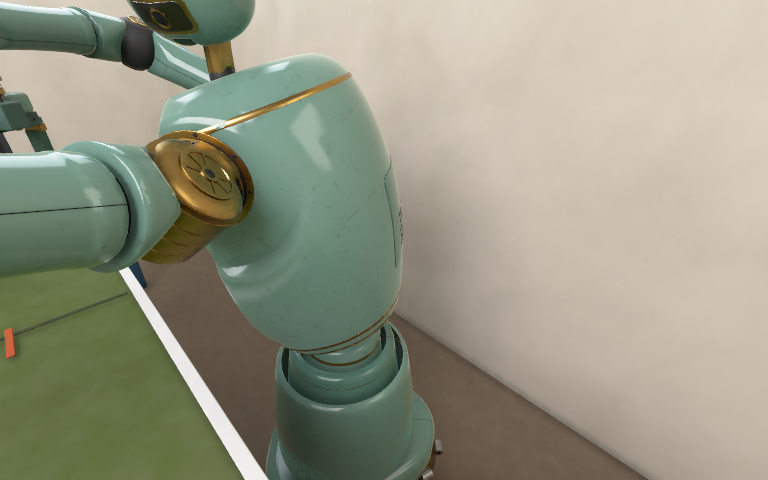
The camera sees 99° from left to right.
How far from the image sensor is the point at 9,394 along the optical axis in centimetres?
44.8

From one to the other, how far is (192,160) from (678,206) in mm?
990

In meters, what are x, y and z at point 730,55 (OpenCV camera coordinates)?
(0.677, -0.360, 0.648)

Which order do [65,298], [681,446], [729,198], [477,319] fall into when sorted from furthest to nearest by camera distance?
[477,319], [681,446], [729,198], [65,298]

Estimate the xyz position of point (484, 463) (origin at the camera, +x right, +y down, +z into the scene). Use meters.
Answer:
(0.328, 0.730, 1.084)

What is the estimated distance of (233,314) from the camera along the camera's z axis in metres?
1.655

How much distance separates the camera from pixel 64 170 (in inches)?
8.76

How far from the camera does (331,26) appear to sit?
4.409 feet

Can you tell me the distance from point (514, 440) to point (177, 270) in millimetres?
1933

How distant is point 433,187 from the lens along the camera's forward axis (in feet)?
4.134

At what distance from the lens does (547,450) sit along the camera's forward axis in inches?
44.33

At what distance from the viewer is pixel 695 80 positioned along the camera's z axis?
0.692 metres

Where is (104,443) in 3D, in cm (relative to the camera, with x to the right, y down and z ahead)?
(-33.4, 24.3, 39.7)

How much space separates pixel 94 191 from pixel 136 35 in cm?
60.5

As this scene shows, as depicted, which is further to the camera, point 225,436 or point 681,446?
point 681,446

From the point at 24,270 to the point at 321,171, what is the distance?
10.59 inches

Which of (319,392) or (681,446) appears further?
(681,446)

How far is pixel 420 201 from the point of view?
1329mm

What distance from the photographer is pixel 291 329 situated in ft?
1.717

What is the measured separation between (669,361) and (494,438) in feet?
1.935

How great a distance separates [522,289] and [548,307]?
97 millimetres

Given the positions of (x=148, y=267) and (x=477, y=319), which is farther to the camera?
(x=148, y=267)

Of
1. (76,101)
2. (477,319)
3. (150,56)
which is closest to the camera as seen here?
(150,56)
